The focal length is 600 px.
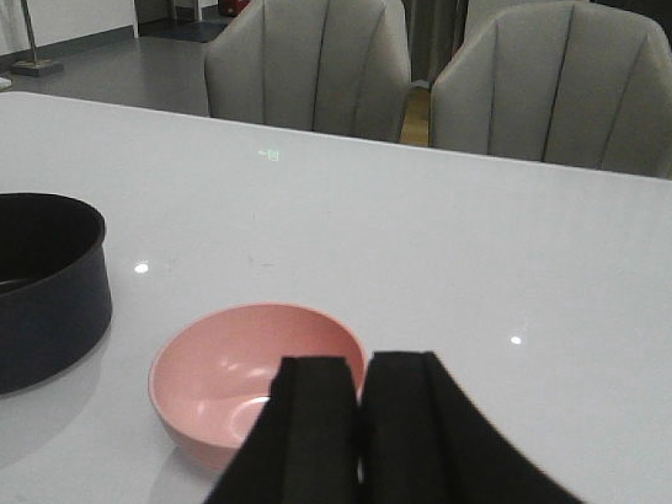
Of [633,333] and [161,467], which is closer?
[161,467]

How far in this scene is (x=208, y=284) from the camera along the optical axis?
56.4cm

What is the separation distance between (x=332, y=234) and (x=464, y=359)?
22.7 cm

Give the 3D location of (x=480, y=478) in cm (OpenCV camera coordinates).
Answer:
(1.8, 2.8, 7.7)

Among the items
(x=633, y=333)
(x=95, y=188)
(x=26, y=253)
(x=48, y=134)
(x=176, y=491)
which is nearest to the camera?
(x=176, y=491)

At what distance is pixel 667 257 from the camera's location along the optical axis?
62.2 centimetres

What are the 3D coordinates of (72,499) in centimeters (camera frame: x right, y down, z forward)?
(-15.6, 14.7, 36.9)

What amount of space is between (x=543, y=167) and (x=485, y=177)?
0.304ft

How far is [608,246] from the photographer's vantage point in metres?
0.638

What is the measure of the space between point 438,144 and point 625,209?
1.675 feet

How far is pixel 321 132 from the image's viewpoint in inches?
53.86

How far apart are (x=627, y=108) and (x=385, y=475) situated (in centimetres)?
117.0

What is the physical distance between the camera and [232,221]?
0.674 metres

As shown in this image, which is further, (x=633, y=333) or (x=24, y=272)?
(x=24, y=272)

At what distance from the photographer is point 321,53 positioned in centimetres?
132.0

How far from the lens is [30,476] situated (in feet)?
1.255

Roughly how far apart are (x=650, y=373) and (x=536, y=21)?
0.879 meters

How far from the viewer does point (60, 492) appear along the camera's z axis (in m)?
0.373

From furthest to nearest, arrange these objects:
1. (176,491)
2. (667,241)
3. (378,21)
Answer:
(378,21)
(667,241)
(176,491)

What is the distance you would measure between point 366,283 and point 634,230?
32.2cm

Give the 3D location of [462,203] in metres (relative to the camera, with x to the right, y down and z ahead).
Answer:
(0.152, -0.058, 0.724)

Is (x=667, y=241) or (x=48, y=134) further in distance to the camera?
(x=48, y=134)

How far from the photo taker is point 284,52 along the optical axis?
1.317m
